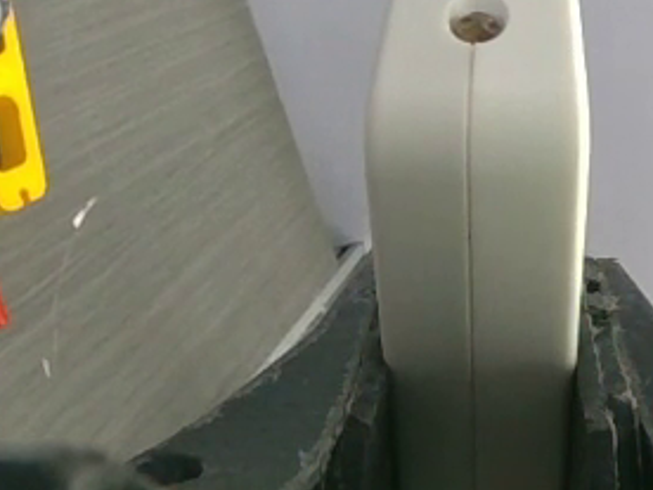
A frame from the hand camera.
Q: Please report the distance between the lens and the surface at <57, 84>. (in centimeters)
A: 58.1cm
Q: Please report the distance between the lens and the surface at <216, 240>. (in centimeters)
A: 69.8cm
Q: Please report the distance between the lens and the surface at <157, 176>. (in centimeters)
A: 65.2cm
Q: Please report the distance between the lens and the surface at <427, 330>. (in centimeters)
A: 10.0cm
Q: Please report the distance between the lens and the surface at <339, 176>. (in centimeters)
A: 86.2cm
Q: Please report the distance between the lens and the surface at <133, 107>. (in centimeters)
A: 64.1cm
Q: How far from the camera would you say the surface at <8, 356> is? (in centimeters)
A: 51.2cm
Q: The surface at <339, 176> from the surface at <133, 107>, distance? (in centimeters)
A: 25.6cm
